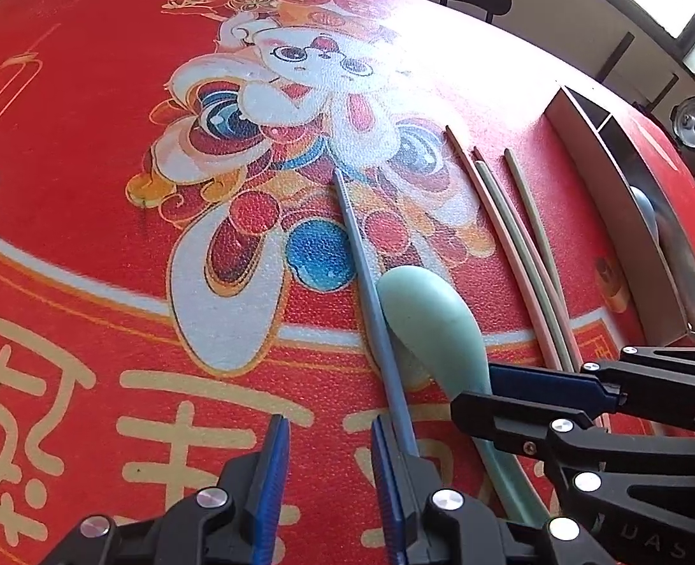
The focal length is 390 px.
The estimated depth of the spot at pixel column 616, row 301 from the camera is 9.1 in.
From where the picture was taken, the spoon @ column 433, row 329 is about 5.9 in away.
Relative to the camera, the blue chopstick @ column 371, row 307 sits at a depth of 6.6 in.
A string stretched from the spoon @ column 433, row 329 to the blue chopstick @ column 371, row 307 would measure 1.2 in.
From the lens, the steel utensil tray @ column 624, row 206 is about 9.8 in away.
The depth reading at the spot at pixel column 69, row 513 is 3.7 in.
